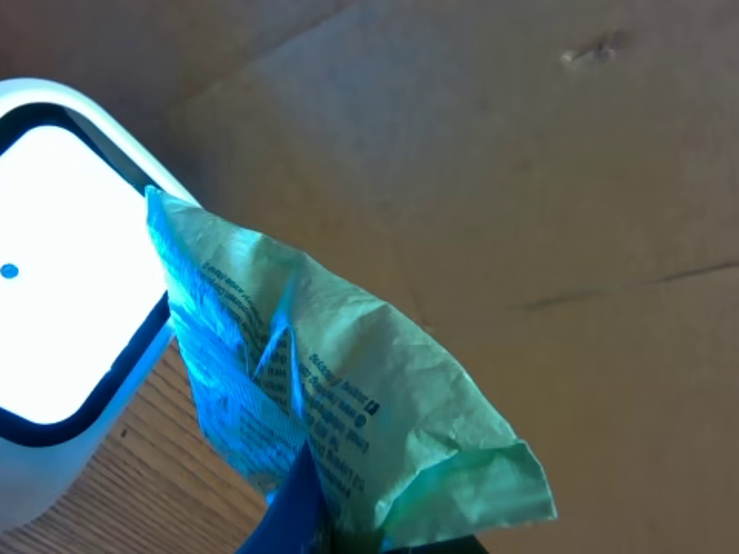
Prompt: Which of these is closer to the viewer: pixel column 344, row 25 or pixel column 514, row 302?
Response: Pixel column 344, row 25, by the look of it.

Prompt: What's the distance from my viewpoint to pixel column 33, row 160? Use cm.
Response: Depth: 13.7 centimeters.

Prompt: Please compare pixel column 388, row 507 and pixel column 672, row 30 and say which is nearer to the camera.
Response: The closer one is pixel column 388, row 507.

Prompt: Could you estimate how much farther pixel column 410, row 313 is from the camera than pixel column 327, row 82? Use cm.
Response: Pixel column 410, row 313 sits 6.3 centimeters further back.

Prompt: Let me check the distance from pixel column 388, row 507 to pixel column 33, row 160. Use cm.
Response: They're about 13.4 centimeters apart.

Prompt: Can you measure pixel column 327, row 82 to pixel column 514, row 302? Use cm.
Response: Around 12.4 centimeters.

